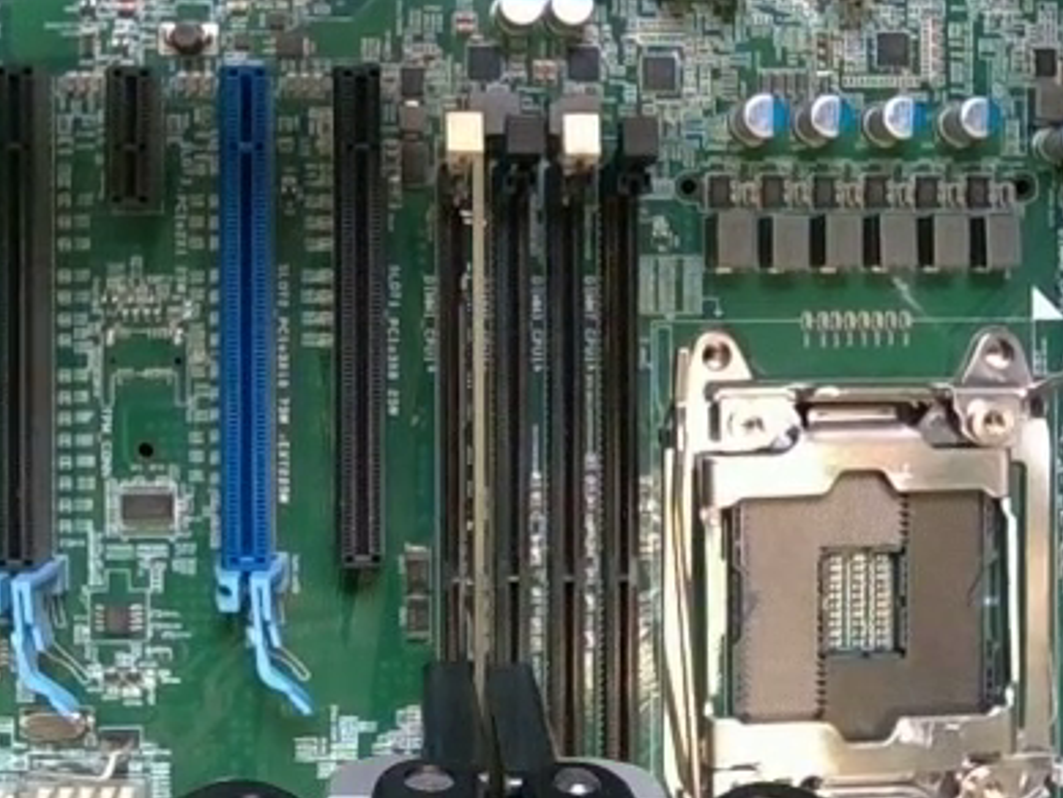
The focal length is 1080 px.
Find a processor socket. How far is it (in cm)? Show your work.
Pixel: (859, 526)
Edges: (664, 599), (1052, 595)
Size in pixels = √((1052 - 664)² + (599 - 595)²) = 388 px
Actual size ≈ 7.7 cm
Distance from the camera = focal length × actual size / size in pixels = 1080 × 7.7 / 388 = 21.4 cm
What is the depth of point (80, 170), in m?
0.200
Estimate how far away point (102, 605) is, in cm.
19.9
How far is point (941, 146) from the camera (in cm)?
20.8
